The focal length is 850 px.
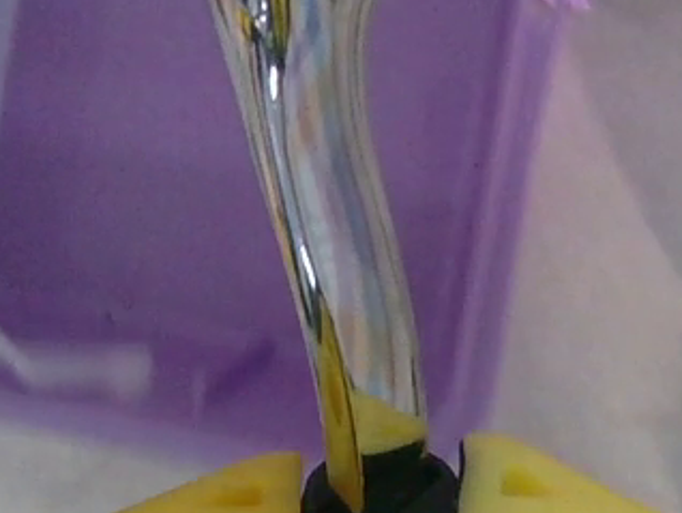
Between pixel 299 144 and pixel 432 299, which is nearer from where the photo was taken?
pixel 299 144

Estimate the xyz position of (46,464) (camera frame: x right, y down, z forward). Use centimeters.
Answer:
(-8.2, 5.7, 24.1)

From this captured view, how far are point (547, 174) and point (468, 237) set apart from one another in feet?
0.09

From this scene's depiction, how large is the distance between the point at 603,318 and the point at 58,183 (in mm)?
151

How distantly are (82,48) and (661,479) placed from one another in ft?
0.63

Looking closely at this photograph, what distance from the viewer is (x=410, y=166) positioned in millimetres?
219

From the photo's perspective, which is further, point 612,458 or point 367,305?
point 612,458

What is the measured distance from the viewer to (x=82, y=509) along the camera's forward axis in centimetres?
24.1

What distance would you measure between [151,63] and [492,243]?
104 millimetres

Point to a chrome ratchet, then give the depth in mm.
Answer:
[327,86], 72 mm

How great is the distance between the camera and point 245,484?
0.08 meters

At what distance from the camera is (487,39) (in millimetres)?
214

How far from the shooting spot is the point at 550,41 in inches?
8.42

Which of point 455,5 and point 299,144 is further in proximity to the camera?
point 455,5

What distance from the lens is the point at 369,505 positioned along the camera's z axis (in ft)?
0.26

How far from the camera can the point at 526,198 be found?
21.8 centimetres

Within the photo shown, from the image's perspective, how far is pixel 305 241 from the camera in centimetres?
7.5

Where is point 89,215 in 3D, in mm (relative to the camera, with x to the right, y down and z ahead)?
(-69, -11, 233)
